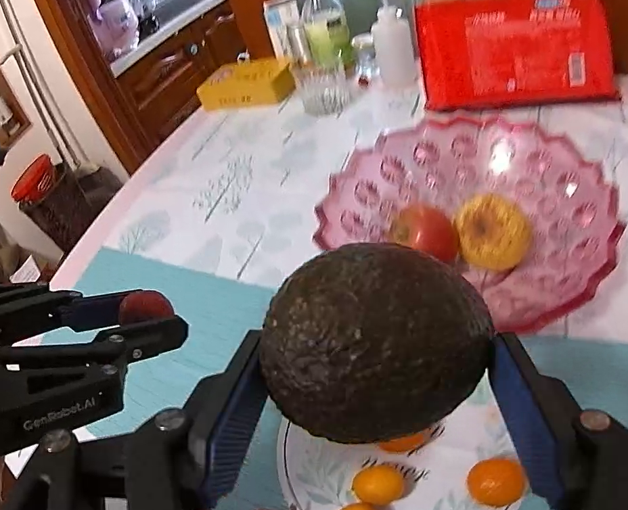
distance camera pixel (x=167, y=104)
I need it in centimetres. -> Somewhere near 153.2 centimetres.
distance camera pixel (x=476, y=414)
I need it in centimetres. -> Somewhere near 28.6 centimetres.
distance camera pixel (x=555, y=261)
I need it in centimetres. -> Somewhere near 31.8 centimetres.
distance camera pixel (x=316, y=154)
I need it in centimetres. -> Somewhere near 55.8 centimetres.
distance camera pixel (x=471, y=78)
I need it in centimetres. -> Somewhere near 48.1 centimetres.
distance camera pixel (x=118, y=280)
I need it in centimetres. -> Somewhere near 51.6 centimetres.
